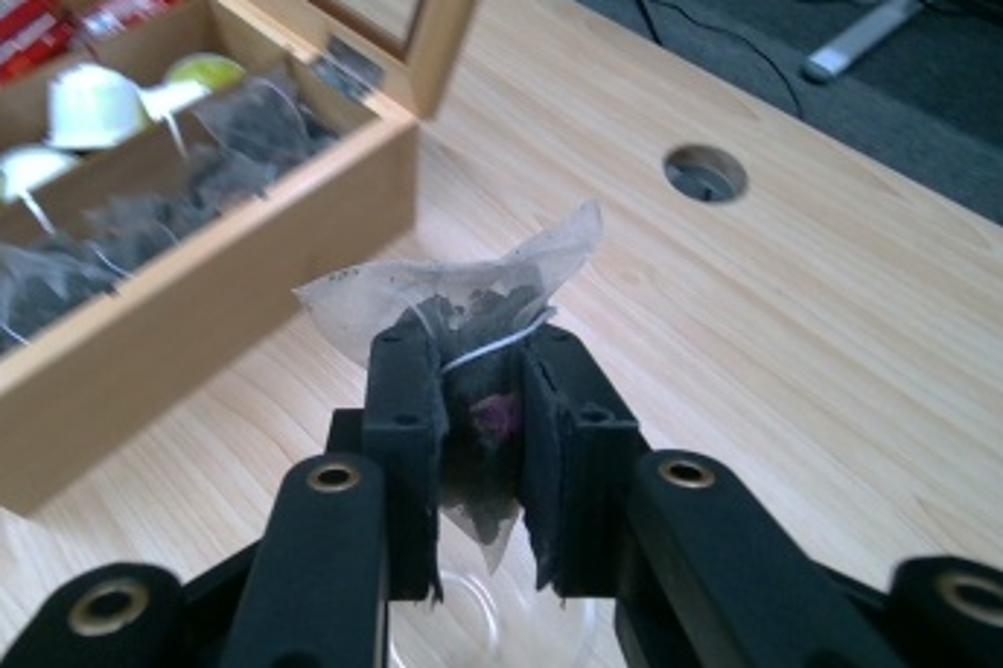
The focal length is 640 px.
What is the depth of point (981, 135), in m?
1.345
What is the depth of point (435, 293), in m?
0.111
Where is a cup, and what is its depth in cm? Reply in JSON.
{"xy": [97, 115], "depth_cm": 29.2}
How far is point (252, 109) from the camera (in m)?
0.290
